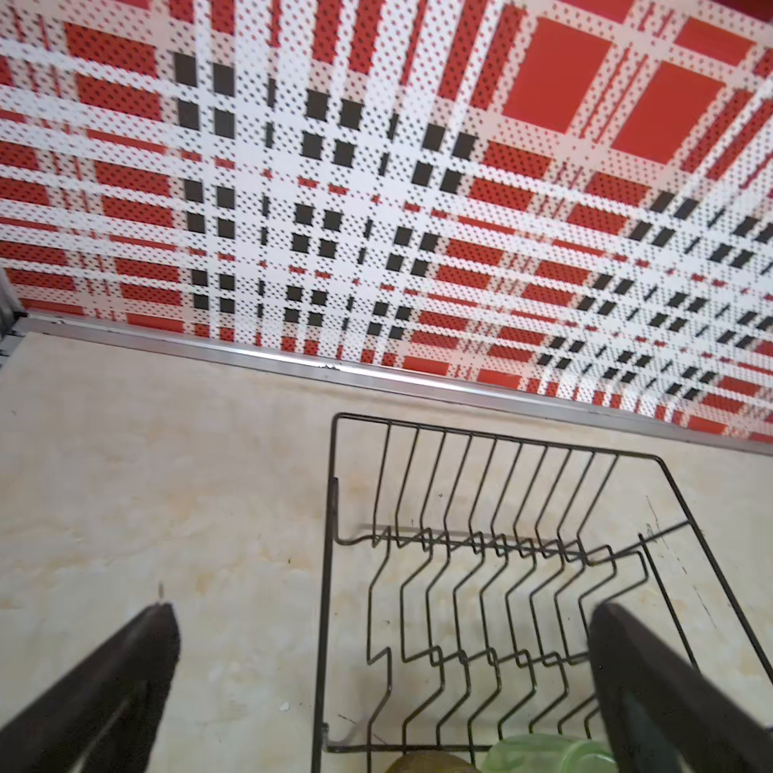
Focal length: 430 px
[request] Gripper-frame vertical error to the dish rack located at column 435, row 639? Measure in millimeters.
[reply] Down by 272 millimeters.
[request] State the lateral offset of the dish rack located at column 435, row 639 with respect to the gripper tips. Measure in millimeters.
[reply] Right by 49 millimeters.
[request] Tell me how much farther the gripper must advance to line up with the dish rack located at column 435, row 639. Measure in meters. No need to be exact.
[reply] 0.18 meters.
